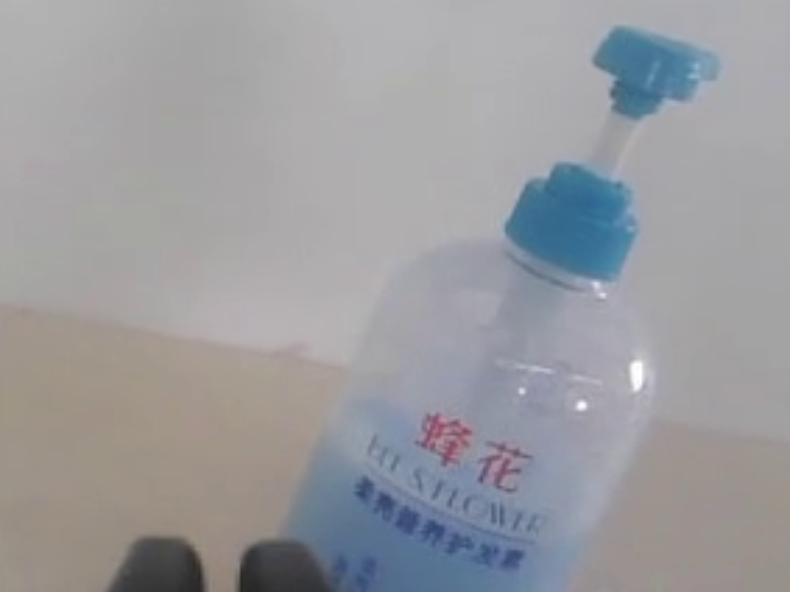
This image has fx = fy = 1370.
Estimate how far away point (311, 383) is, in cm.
73.0
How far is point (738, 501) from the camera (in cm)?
77.7
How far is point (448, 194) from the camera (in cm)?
71.8
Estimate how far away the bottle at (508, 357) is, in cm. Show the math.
Actual size ≈ 8.2 cm
Endpoints: (383, 295), (642, 425)
Apparent size = √((642 − 383)² + (425 − 295)²) = 290 px
Depth = focal length × actual size ÷ apparent size = 1370 × 8.2 ÷ 290 = 38.7 cm
